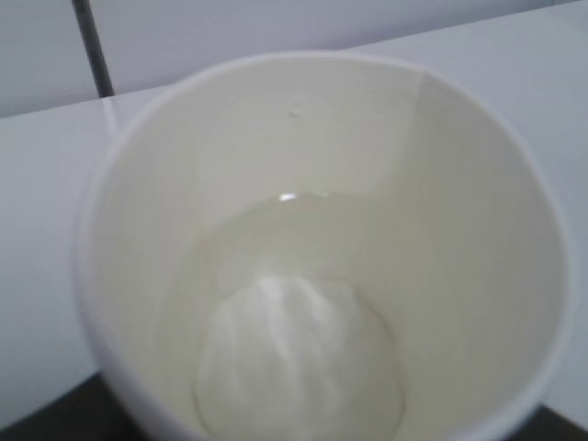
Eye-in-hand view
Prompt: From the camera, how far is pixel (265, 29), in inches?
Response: approx. 11 in

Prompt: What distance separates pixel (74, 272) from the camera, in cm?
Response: approx. 16 cm

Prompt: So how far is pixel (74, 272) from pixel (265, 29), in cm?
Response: approx. 20 cm

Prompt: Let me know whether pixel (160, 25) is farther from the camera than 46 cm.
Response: nope

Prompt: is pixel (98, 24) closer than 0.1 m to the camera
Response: nope

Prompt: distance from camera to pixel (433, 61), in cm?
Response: approx. 31 cm

